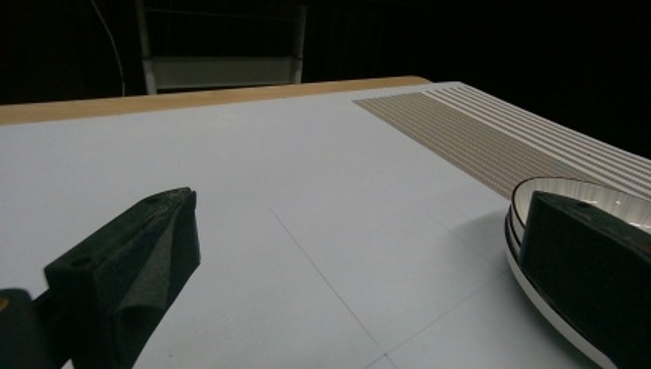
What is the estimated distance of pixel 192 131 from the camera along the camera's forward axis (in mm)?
349

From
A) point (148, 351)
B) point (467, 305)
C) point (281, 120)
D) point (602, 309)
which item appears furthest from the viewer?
point (281, 120)

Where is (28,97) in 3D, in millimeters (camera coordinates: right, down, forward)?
(-1133, -332, 1260)

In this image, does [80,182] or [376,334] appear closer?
[376,334]

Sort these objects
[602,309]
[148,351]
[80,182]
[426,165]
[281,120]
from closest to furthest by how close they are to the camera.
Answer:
[602,309], [148,351], [80,182], [426,165], [281,120]

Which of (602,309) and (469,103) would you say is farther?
(469,103)

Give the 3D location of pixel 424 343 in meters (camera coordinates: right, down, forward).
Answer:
(0.056, 0.089, 0.187)

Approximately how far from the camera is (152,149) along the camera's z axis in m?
0.310

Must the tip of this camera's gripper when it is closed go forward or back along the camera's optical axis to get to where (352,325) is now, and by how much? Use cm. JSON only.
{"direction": "forward", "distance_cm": 7.7}

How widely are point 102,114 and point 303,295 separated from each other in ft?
1.042

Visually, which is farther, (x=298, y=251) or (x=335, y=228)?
(x=335, y=228)

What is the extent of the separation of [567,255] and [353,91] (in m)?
0.476

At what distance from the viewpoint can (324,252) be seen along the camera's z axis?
23.4 centimetres

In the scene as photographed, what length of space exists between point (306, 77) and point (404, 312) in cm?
175.7

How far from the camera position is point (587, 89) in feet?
2.288

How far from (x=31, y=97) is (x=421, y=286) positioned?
5.356ft

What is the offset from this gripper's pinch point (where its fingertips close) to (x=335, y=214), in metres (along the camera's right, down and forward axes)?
(-0.002, 0.017, 0.158)

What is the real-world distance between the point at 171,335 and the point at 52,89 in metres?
1.555

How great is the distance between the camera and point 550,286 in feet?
0.268

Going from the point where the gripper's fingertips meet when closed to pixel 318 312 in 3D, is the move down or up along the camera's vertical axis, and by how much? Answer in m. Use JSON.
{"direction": "down", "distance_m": 0.067}

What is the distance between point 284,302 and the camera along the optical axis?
19.7 cm

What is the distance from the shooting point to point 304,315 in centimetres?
19.1

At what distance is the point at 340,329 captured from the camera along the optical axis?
18.7 cm

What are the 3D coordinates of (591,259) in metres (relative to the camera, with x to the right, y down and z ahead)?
(0.057, 0.016, 0.071)

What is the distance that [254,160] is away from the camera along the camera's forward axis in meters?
0.320

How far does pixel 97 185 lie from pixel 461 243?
288 mm

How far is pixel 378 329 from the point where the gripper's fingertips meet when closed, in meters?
0.110
